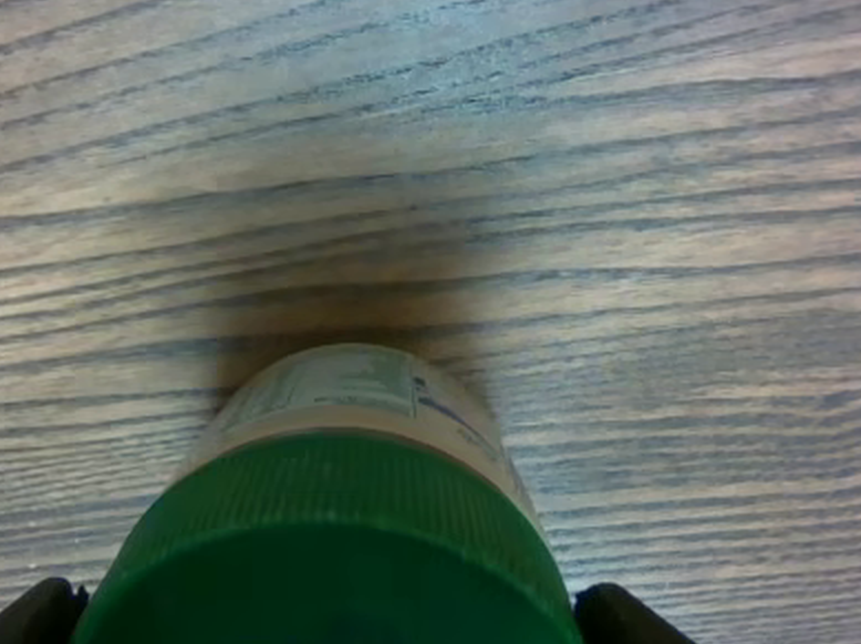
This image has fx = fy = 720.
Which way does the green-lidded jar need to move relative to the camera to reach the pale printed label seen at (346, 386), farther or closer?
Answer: farther
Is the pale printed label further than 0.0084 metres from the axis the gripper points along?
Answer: yes
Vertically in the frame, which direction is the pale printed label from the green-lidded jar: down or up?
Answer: up
